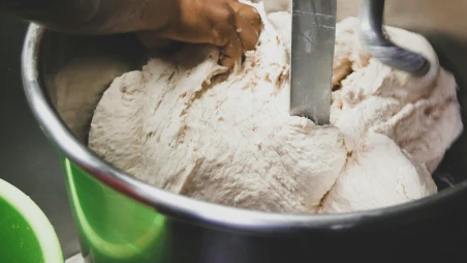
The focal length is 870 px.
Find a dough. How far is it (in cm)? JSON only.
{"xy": [275, 145], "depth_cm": 81.9}
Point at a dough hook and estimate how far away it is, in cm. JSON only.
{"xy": [380, 37], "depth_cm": 89.9}
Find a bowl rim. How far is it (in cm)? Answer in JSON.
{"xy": [253, 215], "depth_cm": 63.5}
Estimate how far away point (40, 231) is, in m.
0.740
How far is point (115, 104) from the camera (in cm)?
87.3
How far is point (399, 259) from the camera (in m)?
0.678
